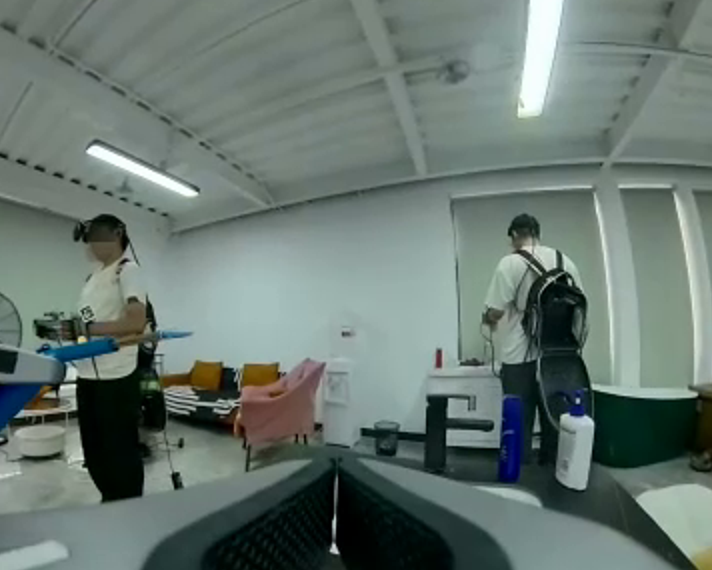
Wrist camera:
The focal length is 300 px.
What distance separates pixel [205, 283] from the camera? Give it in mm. Around 3796 millimetres.
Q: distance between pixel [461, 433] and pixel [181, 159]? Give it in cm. It comes to 353.8 centimetres.
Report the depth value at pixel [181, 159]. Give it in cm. Roughly 263.2 centimetres.
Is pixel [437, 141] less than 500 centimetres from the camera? yes
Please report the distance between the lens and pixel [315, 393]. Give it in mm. Looks like 2313 millimetres.
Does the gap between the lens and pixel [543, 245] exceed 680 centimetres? no
